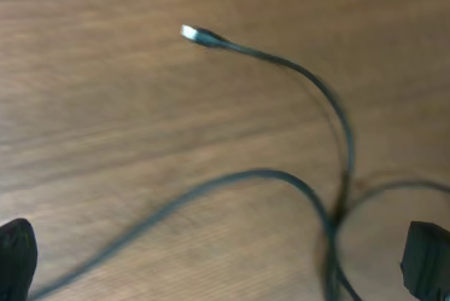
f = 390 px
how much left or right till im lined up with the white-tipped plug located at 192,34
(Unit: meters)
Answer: left by 0.025 m
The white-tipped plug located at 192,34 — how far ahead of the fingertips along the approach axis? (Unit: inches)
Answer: 7.4 in
